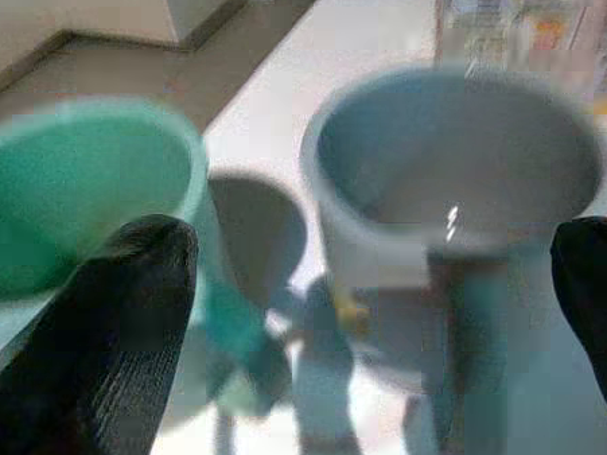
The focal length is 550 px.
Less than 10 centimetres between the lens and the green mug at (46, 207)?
No
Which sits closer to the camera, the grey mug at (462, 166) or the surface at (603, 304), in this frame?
The surface at (603, 304)
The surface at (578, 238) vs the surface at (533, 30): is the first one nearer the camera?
Yes
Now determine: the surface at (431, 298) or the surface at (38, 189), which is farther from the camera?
The surface at (38, 189)
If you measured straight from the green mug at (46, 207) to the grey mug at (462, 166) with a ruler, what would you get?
14.1 centimetres
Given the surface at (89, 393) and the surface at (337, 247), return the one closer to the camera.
The surface at (89, 393)
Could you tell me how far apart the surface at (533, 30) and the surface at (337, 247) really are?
16.1 centimetres
